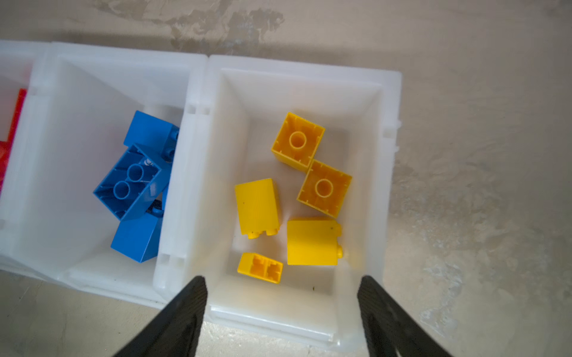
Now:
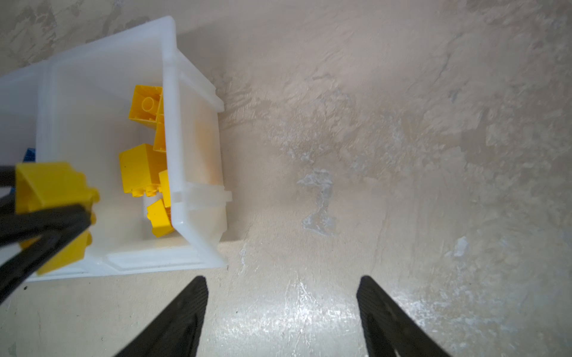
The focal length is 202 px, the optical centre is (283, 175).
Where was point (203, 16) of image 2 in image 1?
[351, 42]
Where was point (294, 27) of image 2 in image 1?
[457, 98]
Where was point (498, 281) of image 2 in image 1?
out of view
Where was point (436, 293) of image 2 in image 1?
out of view
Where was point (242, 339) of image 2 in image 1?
out of view
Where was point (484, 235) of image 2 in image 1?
out of view
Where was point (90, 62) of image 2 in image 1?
[264, 79]
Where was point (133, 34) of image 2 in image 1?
[343, 75]
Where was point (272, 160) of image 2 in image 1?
[400, 236]
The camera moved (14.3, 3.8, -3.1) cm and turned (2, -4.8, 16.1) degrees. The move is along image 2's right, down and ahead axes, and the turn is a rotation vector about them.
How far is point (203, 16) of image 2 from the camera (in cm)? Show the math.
In image 1: (351, 42)
Lens distortion: small, but non-square pixels can throw off triangulation
Depth by eye: about 23.6 cm
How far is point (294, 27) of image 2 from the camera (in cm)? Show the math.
In image 1: (457, 98)
Lens distortion: small, but non-square pixels can throw off triangulation
Depth by eye: about 21.0 cm
